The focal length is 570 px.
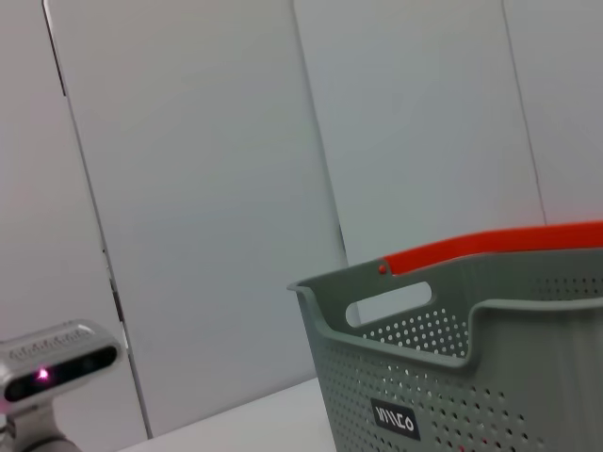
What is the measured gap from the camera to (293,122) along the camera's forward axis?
91.7 cm

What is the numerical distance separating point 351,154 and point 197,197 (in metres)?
0.24

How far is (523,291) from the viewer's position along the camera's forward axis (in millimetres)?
604

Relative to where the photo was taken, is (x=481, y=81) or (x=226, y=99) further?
(x=226, y=99)

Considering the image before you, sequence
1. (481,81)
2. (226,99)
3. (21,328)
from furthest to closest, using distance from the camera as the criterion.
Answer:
(226,99) > (21,328) > (481,81)

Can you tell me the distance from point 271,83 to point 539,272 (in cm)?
51.3

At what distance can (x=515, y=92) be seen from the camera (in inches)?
23.18

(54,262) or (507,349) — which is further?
(54,262)

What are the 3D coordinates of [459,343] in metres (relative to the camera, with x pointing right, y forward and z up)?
(0.169, 0.638, -0.129)

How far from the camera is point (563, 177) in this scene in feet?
1.83

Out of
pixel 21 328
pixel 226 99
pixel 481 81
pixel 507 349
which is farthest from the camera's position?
pixel 226 99

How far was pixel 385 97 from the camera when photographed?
30.17 inches

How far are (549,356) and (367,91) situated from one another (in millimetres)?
581

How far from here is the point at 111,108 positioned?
807mm

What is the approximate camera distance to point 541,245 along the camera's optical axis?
579 mm

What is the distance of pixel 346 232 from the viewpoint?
927 millimetres

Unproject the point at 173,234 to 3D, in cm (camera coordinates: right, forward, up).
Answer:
(-19.5, 83.3, -0.9)

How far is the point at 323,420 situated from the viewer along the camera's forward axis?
2.340 ft

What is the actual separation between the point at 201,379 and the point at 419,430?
0.52 m

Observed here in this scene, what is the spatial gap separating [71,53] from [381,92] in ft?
1.40

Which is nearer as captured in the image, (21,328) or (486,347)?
(486,347)

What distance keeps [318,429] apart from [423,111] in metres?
0.41

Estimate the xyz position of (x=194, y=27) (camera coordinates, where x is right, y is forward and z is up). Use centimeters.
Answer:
(-16.9, 86.0, 29.9)
